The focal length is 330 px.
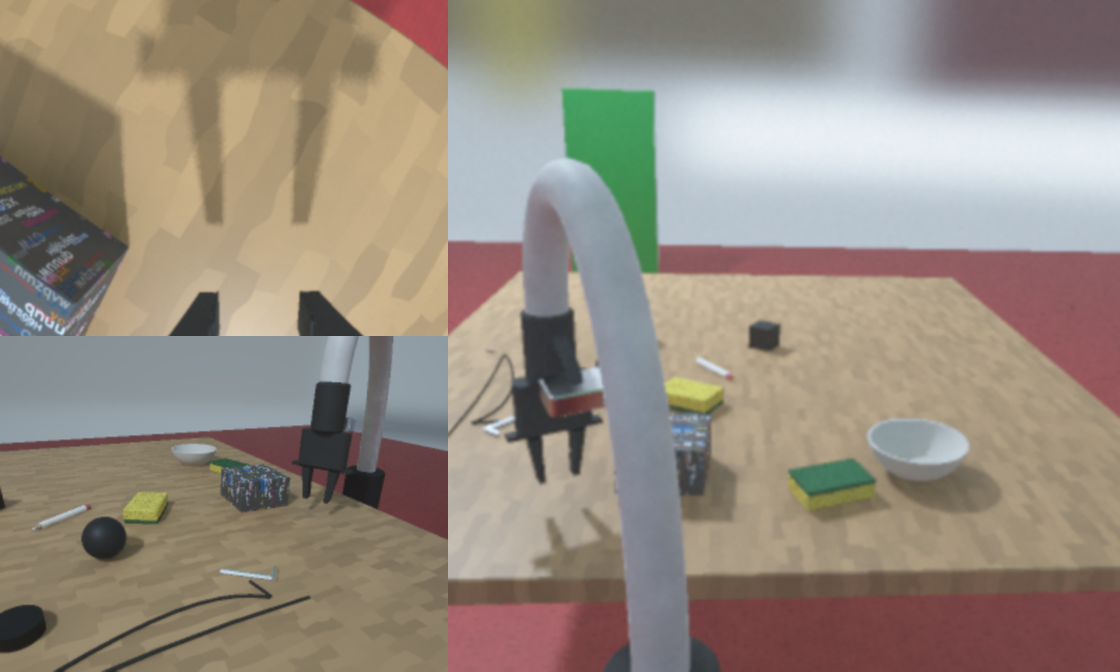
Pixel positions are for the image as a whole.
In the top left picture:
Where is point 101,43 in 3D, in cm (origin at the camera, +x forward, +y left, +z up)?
(14.0, 5.7, 5.8)

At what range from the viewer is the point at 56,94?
0.469 feet

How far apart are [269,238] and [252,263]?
1.4cm

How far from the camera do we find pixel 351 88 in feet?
0.45

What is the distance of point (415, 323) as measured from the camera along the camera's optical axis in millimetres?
145

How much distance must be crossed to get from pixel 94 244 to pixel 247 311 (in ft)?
0.26

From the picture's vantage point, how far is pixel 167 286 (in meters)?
0.15

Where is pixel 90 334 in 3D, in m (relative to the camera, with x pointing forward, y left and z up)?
(0.155, 0.074, -0.089)

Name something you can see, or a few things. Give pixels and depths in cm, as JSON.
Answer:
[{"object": "box", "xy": [4, 278], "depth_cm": 9.2}]

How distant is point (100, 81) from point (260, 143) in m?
0.08

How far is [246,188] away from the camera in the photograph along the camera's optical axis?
0.468 feet

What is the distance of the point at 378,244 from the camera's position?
0.14 metres

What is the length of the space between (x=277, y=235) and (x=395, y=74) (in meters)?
0.09

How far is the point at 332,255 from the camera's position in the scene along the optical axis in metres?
0.14

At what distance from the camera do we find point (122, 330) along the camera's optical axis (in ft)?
0.50
